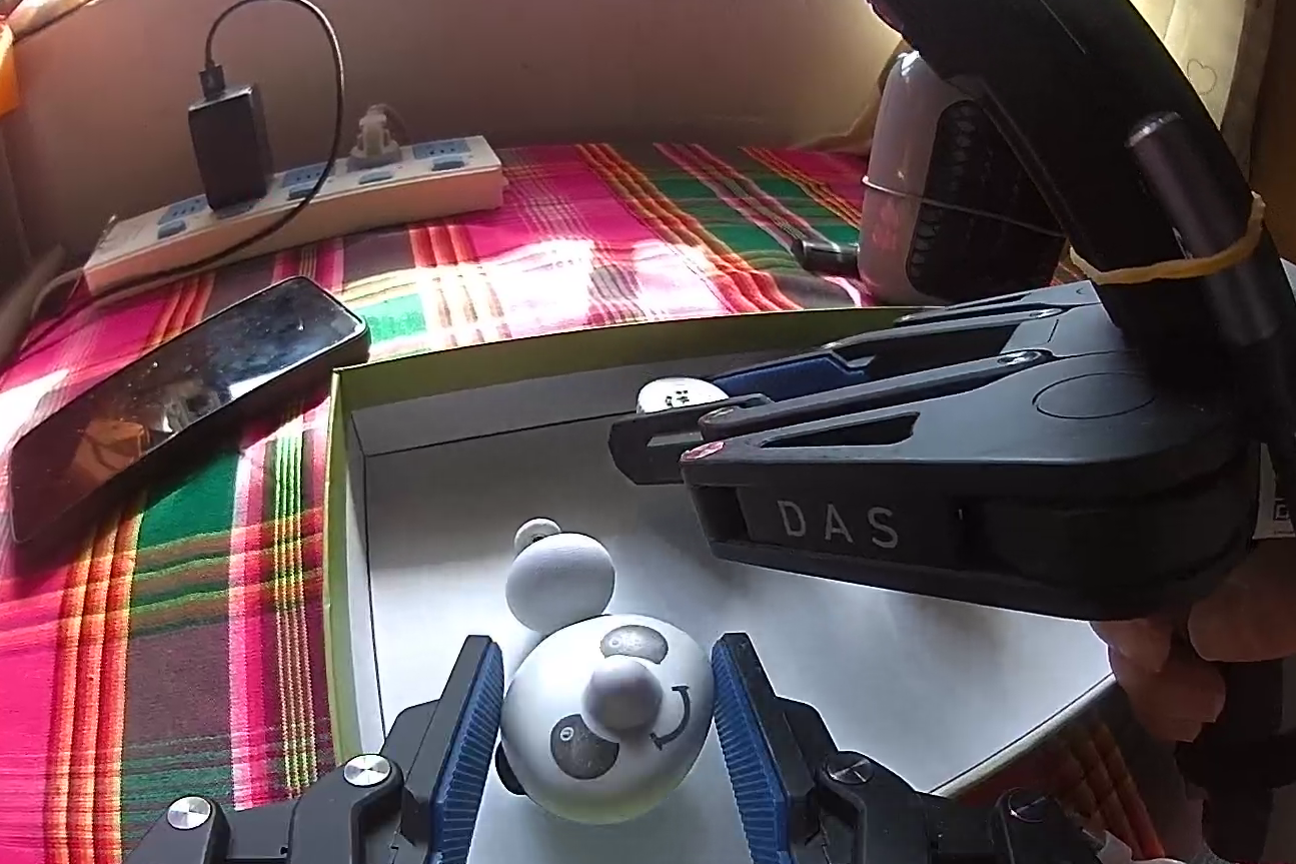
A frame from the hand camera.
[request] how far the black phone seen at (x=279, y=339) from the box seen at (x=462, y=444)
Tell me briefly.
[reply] ~9.5 centimeters
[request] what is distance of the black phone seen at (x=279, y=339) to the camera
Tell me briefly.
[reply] Depth: 21.0 centimeters.
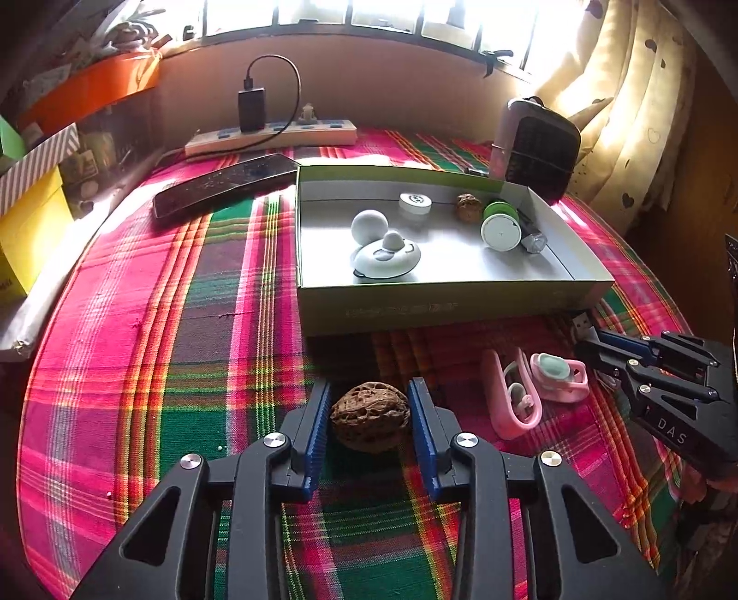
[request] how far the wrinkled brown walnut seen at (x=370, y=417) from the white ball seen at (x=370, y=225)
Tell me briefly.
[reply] ~12.9 centimeters
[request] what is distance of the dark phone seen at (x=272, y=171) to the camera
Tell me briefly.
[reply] Depth: 25.2 centimeters.
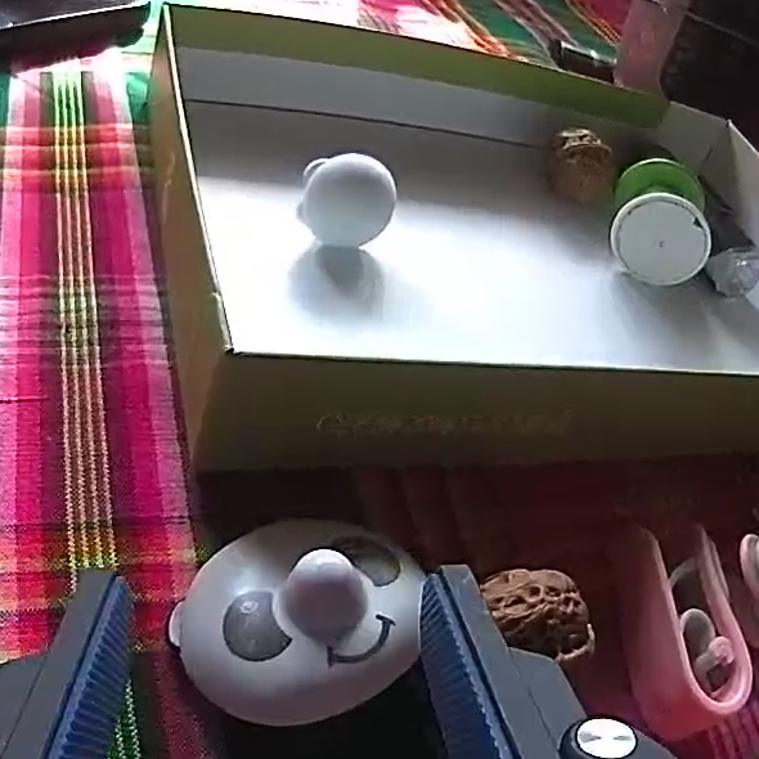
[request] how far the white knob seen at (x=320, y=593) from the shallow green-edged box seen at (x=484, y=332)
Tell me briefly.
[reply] ~10.9 centimeters
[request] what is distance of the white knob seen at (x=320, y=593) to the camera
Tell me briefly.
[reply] Depth: 12.2 centimeters.
